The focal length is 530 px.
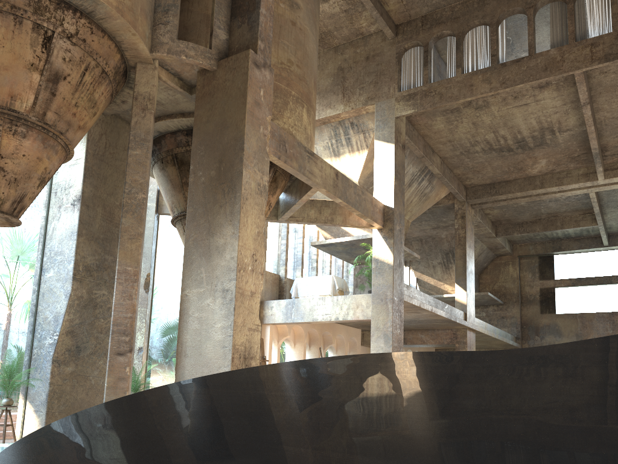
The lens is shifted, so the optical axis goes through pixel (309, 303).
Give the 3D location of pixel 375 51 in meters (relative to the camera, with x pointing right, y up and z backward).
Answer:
(1.88, 7.17, -15.11)

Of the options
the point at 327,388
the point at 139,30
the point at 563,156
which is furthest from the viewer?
the point at 563,156

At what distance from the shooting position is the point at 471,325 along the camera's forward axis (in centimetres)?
1971

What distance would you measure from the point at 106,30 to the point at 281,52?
13.3 feet

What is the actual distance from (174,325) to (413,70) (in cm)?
4282

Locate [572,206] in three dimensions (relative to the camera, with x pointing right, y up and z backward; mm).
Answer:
(11092, 4075, -22332)

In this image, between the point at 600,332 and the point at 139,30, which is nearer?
the point at 139,30

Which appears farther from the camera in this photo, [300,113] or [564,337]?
[564,337]

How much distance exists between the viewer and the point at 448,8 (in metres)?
14.1

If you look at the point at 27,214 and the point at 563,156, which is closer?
the point at 563,156

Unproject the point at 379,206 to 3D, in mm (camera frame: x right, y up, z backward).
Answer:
(1862, 2541, -13929)

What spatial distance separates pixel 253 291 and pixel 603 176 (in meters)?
15.3

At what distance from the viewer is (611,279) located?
85.1 feet

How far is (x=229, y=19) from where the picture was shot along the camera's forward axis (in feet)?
28.3

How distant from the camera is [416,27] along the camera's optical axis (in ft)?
47.6

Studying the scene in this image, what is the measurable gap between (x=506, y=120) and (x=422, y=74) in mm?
2983

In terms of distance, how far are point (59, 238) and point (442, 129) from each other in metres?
11.6

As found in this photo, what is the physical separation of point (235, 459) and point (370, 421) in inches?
7.7

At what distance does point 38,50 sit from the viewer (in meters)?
6.98

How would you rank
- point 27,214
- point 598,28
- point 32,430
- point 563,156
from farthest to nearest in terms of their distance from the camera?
point 27,214 > point 563,156 > point 598,28 > point 32,430

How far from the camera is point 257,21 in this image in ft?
27.3

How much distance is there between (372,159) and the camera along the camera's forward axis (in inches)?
641

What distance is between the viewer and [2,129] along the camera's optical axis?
7058 mm
